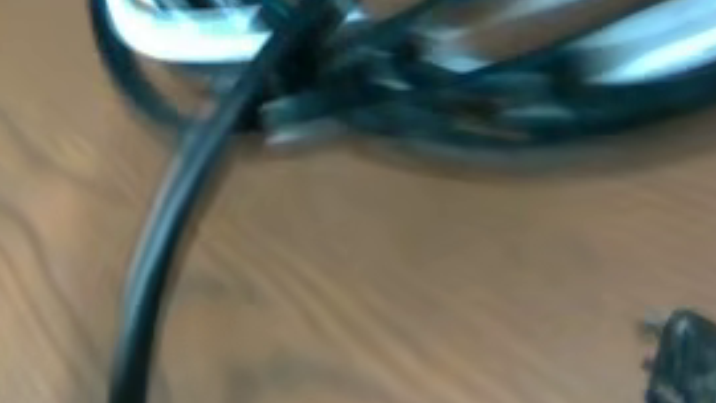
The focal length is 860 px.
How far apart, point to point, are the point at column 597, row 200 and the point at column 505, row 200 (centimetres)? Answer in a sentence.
The Euclidean distance from the point at column 597, row 200 to the point at column 505, row 200 measures 3.3cm.
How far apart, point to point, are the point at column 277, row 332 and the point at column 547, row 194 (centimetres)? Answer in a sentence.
The Euclidean distance from the point at column 277, row 332 to the point at column 547, row 194 measures 12.5cm.
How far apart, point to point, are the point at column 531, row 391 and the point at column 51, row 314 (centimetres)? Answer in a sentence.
The Euclidean distance from the point at column 531, row 391 to the point at column 51, row 314 measures 30.7cm.
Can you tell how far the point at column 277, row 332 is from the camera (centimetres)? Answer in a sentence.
The depth at the point at column 277, row 332 is 35.3cm.
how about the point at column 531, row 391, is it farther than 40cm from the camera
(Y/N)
N
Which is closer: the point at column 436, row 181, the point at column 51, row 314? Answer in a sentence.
Between the point at column 436, row 181 and the point at column 51, row 314, the one closer to the camera is the point at column 436, row 181.
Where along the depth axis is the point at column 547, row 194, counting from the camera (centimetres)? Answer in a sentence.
The point at column 547, row 194 has a depth from the camera of 29.2cm.
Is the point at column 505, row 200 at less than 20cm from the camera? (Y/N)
N
